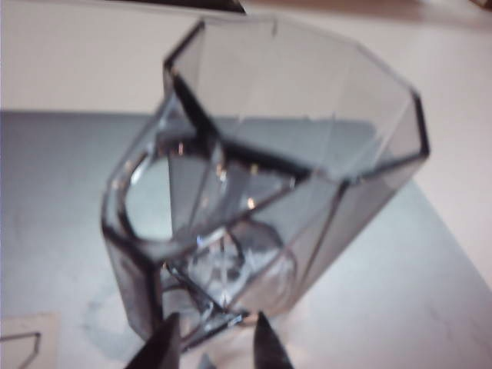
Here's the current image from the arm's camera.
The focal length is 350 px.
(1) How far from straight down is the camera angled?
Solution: 44°.
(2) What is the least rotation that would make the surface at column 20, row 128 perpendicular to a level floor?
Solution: 90°.
